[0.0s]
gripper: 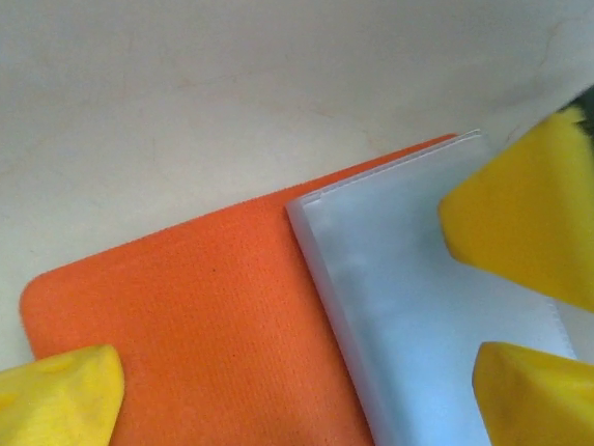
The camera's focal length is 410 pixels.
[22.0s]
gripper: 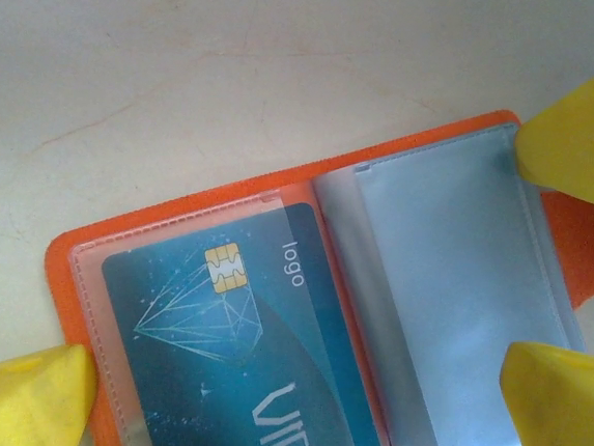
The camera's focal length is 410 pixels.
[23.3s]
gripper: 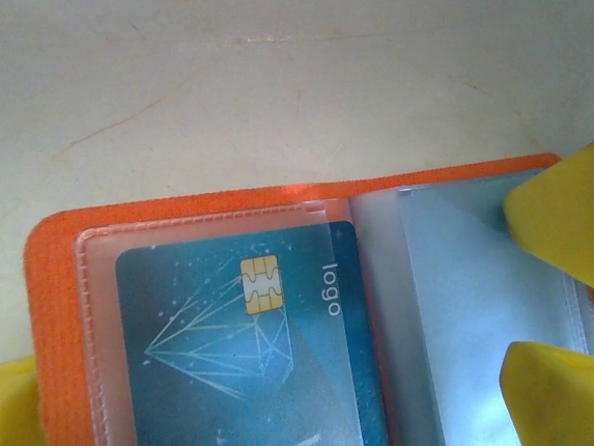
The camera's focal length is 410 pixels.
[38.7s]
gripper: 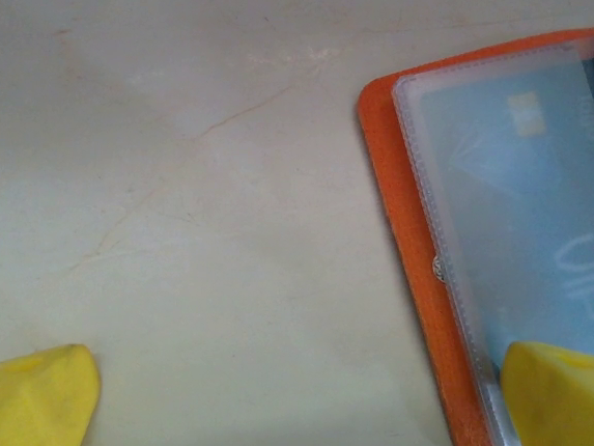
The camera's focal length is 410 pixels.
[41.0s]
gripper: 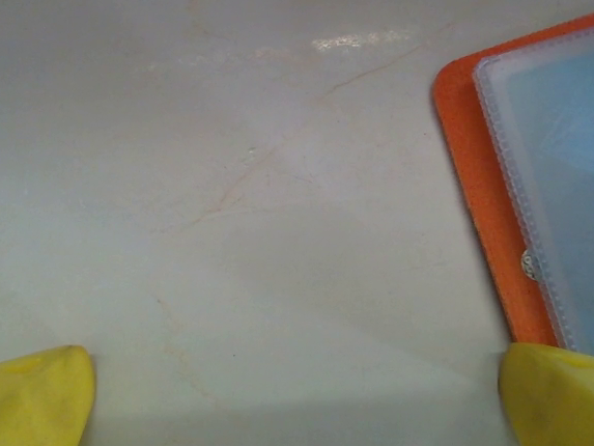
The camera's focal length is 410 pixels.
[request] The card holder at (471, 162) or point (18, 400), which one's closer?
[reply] Point (18, 400)
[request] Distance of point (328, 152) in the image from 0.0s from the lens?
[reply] Approximately 13.5 centimeters
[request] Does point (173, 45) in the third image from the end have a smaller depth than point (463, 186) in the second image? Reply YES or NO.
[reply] YES
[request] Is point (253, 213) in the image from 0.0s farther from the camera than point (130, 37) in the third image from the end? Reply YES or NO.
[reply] YES
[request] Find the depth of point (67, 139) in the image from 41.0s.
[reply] Approximately 9.8 centimeters
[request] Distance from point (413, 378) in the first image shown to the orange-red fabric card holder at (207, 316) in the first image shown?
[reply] Approximately 6.4 centimeters
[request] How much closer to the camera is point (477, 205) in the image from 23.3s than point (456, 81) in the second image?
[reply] 3.6 centimeters
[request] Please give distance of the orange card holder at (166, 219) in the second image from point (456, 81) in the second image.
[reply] Approximately 10.8 centimeters
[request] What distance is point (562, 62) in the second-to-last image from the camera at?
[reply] Approximately 10.7 centimeters
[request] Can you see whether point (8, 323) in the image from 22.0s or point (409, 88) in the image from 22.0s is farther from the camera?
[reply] Point (409, 88) in the image from 22.0s
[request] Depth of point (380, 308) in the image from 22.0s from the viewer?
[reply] Approximately 11.4 centimeters
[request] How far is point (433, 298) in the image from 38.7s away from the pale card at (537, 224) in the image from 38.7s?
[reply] Approximately 3.2 centimeters
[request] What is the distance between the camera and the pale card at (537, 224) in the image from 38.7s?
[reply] Approximately 10.2 centimeters
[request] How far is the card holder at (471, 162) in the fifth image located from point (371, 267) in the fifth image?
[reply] Approximately 3.5 centimeters
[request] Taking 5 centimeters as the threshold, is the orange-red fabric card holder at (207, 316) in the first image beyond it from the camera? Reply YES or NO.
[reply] YES
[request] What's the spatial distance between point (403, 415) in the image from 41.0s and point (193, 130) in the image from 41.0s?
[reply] Approximately 8.3 centimeters
